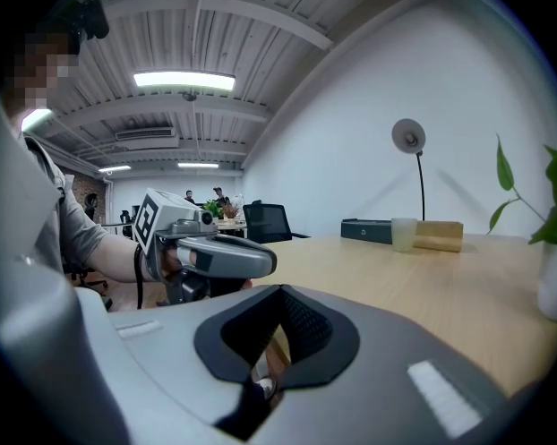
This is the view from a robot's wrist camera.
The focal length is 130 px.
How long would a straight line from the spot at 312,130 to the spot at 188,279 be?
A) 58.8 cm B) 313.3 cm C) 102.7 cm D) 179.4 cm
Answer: D)
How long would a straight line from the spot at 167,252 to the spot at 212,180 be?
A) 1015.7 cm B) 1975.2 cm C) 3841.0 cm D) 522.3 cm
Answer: D)
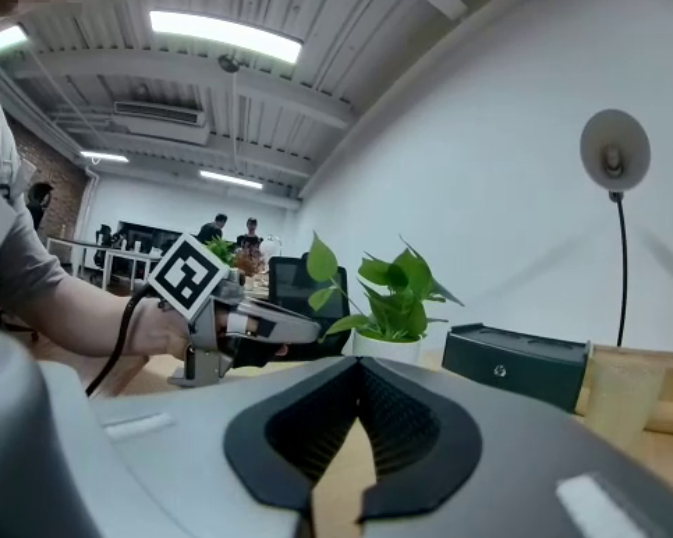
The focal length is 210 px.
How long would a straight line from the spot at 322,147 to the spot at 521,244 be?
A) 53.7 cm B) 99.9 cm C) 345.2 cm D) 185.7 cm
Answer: C)
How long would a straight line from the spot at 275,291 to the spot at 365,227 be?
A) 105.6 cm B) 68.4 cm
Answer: A)
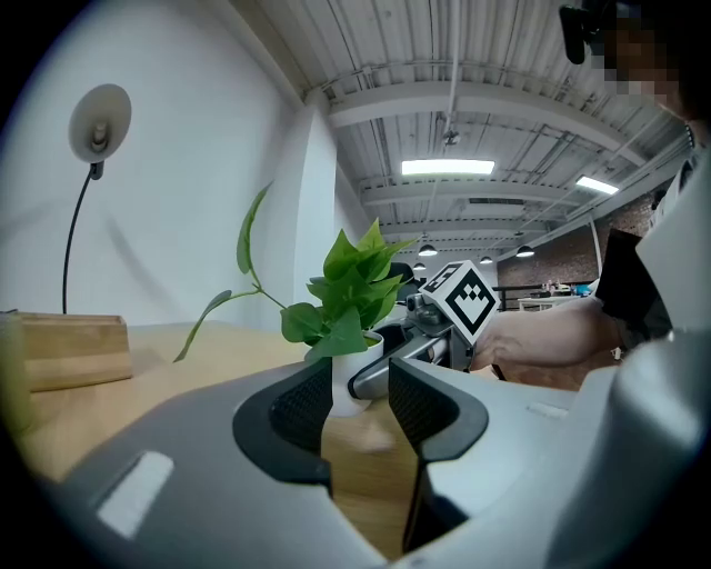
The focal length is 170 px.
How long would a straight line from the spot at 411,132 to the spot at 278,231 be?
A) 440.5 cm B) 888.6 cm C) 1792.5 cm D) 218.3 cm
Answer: D)
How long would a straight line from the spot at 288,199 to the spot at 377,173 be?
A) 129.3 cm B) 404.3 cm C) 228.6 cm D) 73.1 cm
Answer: C)
